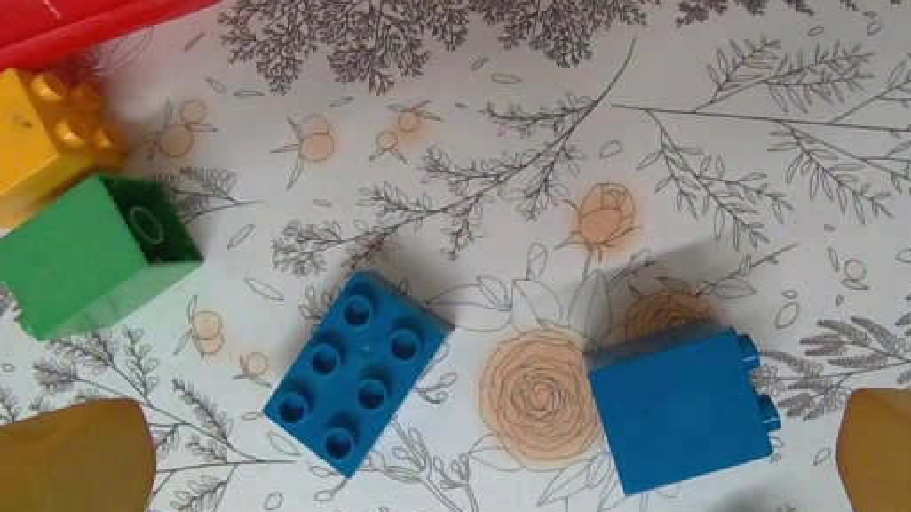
Input: Suppose the picture were reflected as in a mirror. Where would the gripper sit relative to the yellow lego at <27, 136>, right or left?
a) right
b) left
Output: b)
Input: Which side of the green lego at <110, 246> do I put my fingers on to slide it farther from the gripper, left or right, in the camera view?
a) right
b) left
Output: a)
Input: If a line-scan sensor read this frame column by column starting from the right edge, which would it capture first, the blue plastic cube brick at <363, 361> or the yellow lego at <27, 136>?
a) the yellow lego
b) the blue plastic cube brick
Output: b)
Input: Is there more horizontal room between the green lego at <110, 246> and the left edge of the photo than between it and the right edge?
a) yes
b) no
Output: b)
